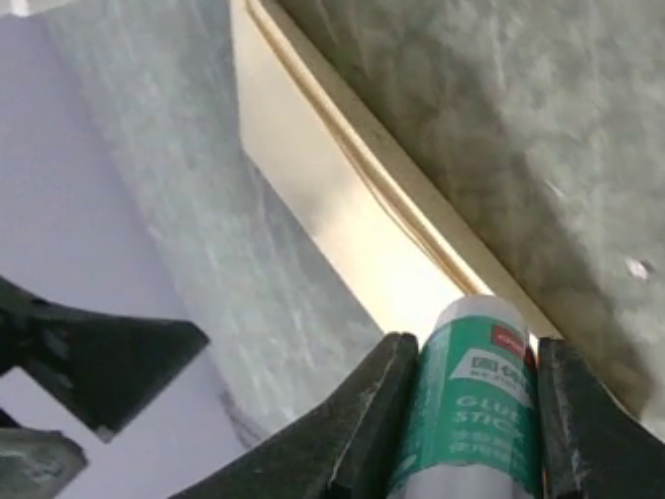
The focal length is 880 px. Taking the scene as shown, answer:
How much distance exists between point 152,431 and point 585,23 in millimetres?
721

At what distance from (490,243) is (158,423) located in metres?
0.631

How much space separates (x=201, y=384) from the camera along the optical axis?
2.773 ft

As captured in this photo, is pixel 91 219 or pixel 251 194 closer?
pixel 251 194

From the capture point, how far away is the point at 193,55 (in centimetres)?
43.3

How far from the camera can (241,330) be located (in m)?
0.640

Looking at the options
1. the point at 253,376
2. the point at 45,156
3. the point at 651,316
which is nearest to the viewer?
the point at 651,316

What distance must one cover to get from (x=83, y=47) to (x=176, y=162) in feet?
0.467

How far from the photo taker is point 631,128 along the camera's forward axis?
0.178 metres

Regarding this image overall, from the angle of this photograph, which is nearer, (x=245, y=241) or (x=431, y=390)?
(x=431, y=390)

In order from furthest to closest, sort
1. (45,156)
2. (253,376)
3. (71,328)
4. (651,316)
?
(45,156) → (253,376) → (71,328) → (651,316)

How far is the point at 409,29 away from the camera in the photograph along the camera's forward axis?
242 mm

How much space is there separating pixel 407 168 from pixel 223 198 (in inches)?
9.66

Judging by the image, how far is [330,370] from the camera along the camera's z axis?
18.92 inches

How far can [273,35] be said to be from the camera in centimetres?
32.6

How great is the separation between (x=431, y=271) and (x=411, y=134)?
4.9 cm

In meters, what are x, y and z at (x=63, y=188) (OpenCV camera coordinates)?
(-0.212, -0.049, 0.772)

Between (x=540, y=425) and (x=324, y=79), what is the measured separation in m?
0.204

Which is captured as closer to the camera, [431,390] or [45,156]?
[431,390]

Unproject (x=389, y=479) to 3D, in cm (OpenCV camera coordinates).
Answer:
(0.7, 2.8, 10.6)

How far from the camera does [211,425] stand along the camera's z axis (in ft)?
2.803

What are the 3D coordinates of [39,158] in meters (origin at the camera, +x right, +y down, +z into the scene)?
(-0.228, -0.073, 0.763)

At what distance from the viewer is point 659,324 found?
0.656ft
